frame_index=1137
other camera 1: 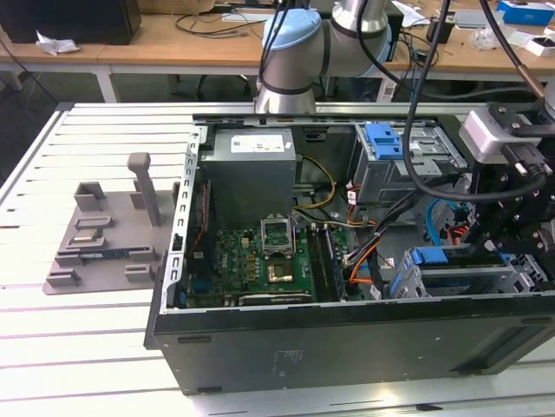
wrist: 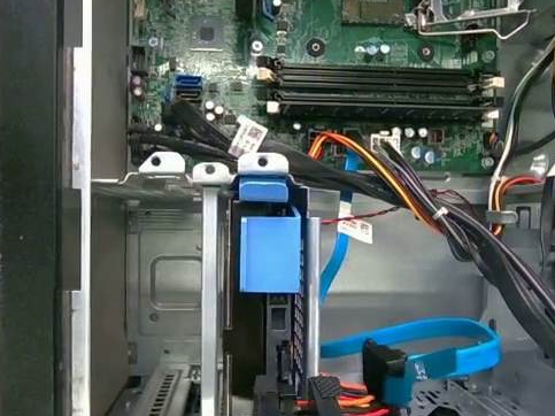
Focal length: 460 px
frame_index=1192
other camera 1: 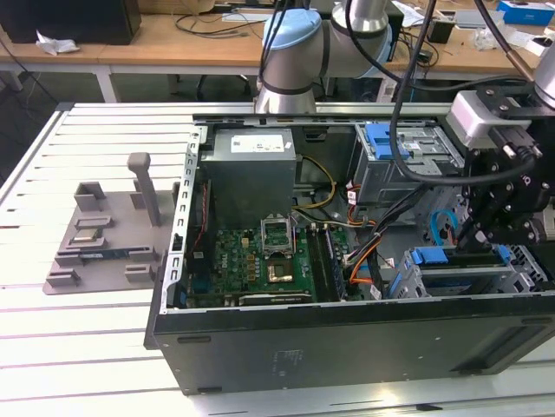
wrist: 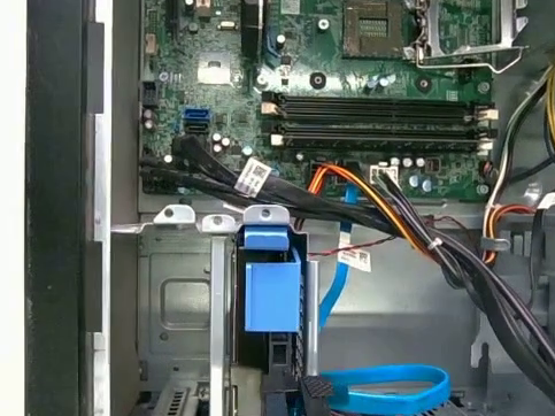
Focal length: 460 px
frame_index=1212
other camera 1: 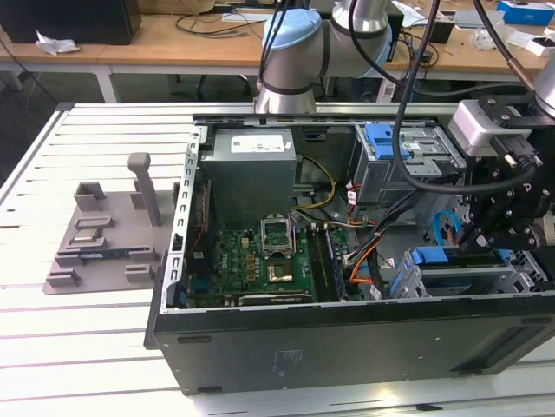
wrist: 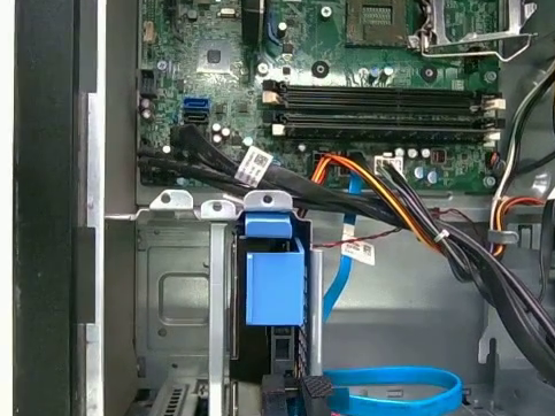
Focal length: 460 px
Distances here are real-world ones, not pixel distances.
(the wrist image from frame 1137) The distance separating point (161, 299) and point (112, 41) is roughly 162mm.
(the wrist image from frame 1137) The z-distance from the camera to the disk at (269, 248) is 156mm.
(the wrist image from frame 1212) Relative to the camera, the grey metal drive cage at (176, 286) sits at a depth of 312mm.
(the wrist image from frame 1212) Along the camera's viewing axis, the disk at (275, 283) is 163mm out.
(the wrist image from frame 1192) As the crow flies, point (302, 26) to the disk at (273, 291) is 216mm.
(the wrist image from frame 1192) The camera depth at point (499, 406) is 314mm.
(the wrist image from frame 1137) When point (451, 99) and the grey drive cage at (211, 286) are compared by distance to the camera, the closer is the grey drive cage at (211, 286).
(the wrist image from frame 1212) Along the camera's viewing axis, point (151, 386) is 306mm out.
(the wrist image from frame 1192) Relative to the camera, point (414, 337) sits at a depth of 337mm.
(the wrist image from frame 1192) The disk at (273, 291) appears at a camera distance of 171mm.
